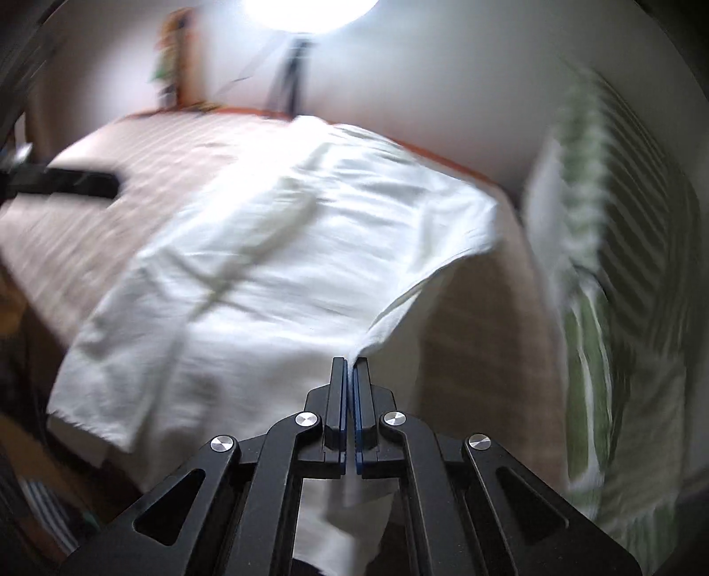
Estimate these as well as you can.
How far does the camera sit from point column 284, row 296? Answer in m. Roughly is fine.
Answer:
0.23 m.
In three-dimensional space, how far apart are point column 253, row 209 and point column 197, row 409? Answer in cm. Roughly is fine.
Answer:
22 cm.
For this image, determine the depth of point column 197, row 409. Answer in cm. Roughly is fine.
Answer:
15 cm.
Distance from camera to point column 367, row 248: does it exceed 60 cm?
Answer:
No.
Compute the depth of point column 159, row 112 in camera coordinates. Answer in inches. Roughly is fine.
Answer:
21 in.
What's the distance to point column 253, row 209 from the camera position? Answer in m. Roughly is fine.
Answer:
0.29 m.
